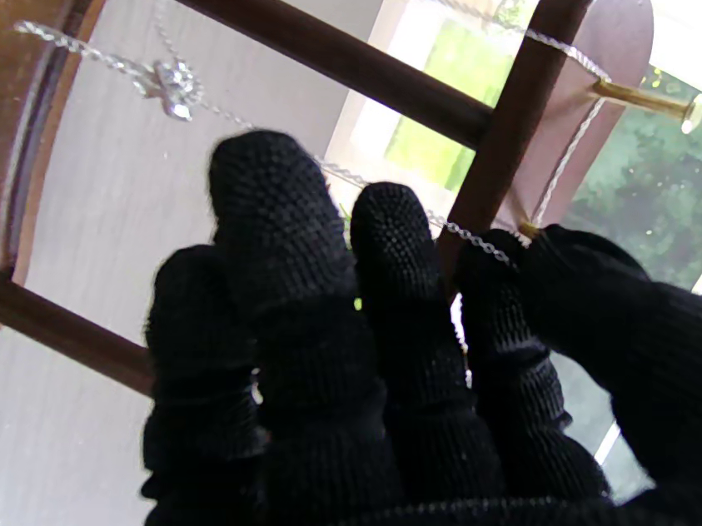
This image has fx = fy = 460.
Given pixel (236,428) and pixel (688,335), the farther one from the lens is pixel (236,428).
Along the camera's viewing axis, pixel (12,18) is one hundred fifty-nine millimetres out.
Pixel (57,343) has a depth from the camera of one hundred ninety millimetres.
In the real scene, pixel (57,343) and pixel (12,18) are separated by one hundred eleven millimetres, point to point.
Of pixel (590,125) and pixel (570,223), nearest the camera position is pixel (590,125).
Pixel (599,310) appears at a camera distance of sixty-nine millimetres.
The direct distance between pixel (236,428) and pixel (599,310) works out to seventy-two millimetres.
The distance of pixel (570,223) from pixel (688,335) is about five hundred six millimetres.
